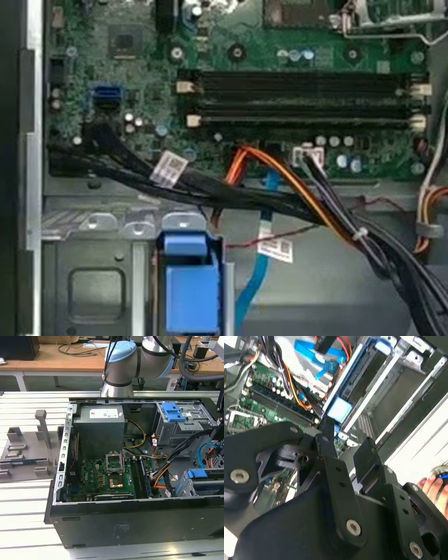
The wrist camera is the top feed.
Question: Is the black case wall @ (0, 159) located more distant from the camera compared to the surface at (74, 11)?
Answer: no

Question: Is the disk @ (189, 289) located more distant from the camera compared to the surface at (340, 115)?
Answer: no

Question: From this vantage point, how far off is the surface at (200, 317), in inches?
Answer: 9.5

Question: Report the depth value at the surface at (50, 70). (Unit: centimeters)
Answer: 36.4

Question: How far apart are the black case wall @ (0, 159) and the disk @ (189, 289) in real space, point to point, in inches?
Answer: 3.5

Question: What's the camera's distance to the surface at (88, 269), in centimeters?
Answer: 38.7

